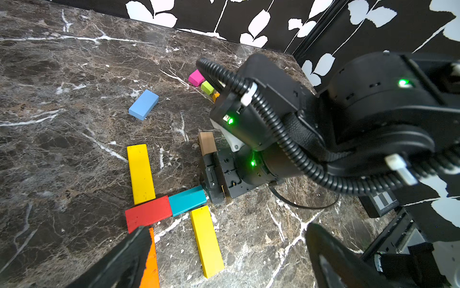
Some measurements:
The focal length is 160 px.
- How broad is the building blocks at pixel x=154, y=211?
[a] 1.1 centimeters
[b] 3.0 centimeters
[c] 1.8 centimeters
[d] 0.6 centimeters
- b
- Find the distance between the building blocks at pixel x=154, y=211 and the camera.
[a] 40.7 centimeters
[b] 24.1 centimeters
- b
